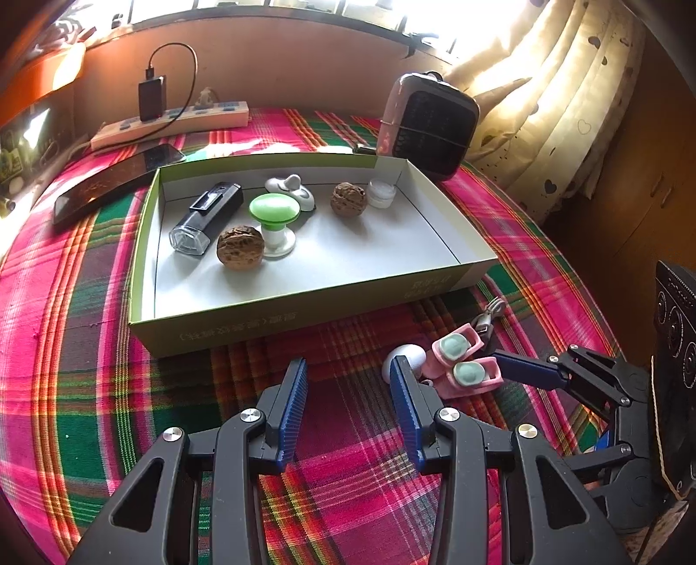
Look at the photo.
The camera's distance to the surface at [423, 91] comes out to 224 mm.
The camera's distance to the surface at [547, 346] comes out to 197 mm.
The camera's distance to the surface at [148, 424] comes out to 93 mm.
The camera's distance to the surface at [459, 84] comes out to 407 mm.
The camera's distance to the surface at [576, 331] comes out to 226 mm.
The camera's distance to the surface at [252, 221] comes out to 189 mm.
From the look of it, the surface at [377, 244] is 209 mm from the camera.
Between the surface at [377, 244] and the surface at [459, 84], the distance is 507 mm.
